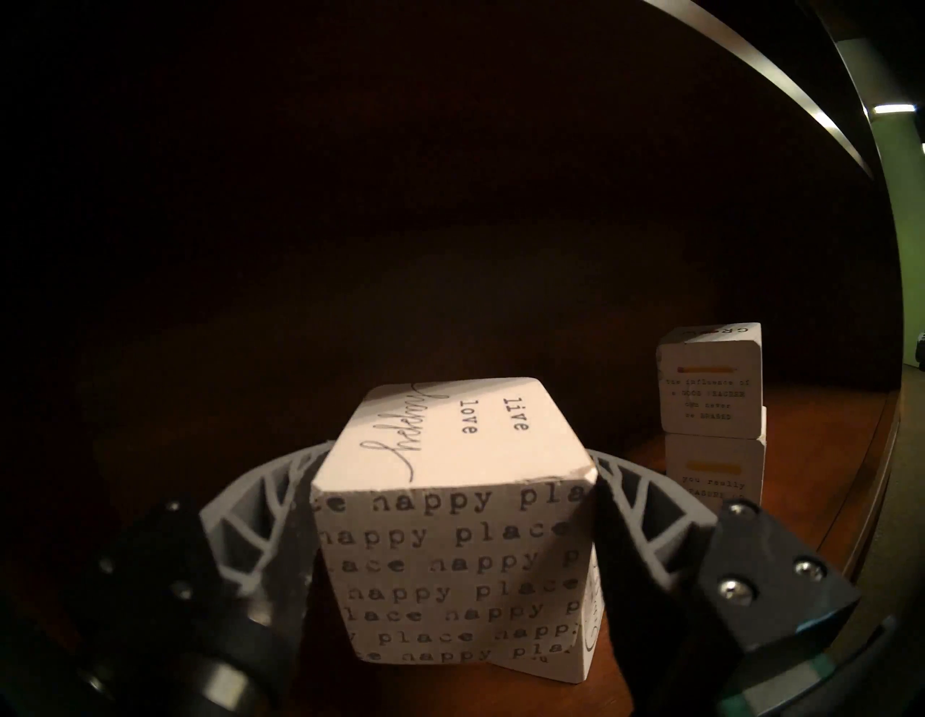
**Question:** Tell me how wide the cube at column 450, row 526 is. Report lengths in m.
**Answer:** 0.070 m

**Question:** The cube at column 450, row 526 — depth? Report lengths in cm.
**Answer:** 8.6 cm

